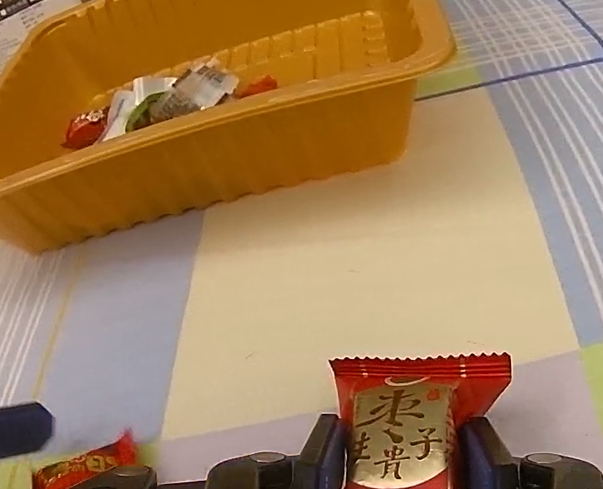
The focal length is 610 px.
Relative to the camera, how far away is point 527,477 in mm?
92

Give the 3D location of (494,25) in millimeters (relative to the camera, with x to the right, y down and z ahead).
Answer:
(115, -137, 355)

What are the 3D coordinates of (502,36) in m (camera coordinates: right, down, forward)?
(0.115, -0.125, 0.343)

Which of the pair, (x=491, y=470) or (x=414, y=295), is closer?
(x=491, y=470)

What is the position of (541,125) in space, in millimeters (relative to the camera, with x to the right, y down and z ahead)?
(110, -57, 273)

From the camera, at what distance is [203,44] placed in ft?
1.365

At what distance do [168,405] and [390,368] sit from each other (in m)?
0.109

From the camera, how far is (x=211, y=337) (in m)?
0.242

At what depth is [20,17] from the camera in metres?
0.548

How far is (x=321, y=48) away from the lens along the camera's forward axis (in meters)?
0.379

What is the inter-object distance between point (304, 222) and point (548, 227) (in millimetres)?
105

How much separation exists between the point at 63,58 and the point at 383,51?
0.762ft

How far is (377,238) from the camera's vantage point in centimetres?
25.2

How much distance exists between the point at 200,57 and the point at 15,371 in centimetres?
25.0

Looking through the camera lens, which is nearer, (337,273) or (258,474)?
(258,474)

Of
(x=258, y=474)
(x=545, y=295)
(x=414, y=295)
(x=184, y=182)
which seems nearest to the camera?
(x=258, y=474)

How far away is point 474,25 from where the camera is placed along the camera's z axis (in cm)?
36.1

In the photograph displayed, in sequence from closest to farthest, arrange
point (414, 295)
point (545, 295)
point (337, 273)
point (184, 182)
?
point (545, 295)
point (414, 295)
point (337, 273)
point (184, 182)

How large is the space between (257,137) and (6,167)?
181mm

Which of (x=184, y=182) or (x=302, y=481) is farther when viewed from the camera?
(x=184, y=182)

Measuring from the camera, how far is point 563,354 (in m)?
0.185

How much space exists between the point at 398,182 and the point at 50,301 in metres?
0.179

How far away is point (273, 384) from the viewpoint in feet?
0.710
